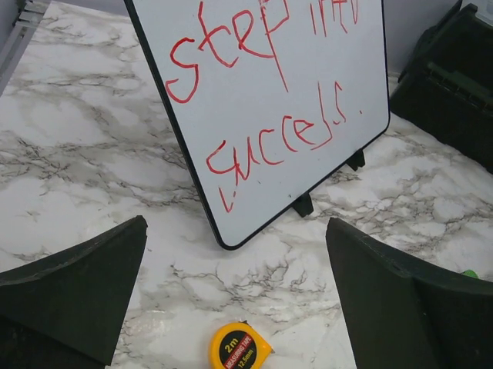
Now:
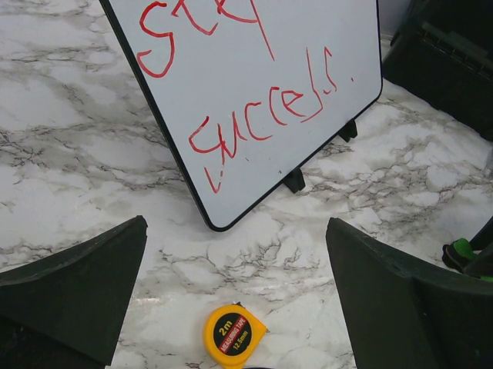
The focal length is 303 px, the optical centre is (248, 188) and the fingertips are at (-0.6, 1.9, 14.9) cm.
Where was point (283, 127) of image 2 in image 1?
[294, 154]
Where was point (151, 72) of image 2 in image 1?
[176, 98]
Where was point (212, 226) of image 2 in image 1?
[222, 244]
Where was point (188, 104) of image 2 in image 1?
[208, 128]
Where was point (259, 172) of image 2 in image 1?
[270, 195]
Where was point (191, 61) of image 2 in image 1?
[212, 90]
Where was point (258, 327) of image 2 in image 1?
[263, 346]
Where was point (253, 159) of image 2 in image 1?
[264, 182]
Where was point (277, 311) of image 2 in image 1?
[283, 332]
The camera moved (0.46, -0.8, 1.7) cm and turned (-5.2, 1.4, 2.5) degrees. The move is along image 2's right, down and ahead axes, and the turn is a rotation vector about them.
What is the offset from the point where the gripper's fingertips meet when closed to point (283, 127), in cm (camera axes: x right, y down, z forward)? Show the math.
In image 1: (294, 154)
Lens distortion: small
Corrected for the turn = (294, 154) rotated by (5.2, -1.4, -2.5) degrees = (285, 124)
Parallax in y = 124 - 127 = -3 px, too small to triangulate
Depth ≈ 38.2 cm
Right of the camera = (x - centre x) · depth / focal length = (283 - 248) · 38.2 / 303 = 4.4 cm
Down from the camera = (y - centre y) · depth / focal length = (127 - 188) · 38.2 / 303 = -7.7 cm
Offset = (right, down, depth) - fingertips = (4.4, -7.7, 38.2) - (-0.6, 1.9, 14.9) = (5.0, -9.6, 23.3) cm
Between the fingers? no
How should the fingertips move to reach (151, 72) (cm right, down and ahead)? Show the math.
In image 1: (176, 98)
Lens distortion: small, but there's too little parallax to triangulate reliably
Depth ≈ 25.4 cm
Right of the camera = (x - centre x) · depth / focal length = (151 - 248) · 25.4 / 303 = -8.1 cm
Down from the camera = (y - centre y) · depth / focal length = (72 - 188) · 25.4 / 303 = -9.7 cm
Offset = (right, down, depth) - fingertips = (-8.1, -9.7, 25.4) - (-0.6, 1.9, 14.9) = (-7.5, -11.6, 10.5) cm
Between the fingers? no
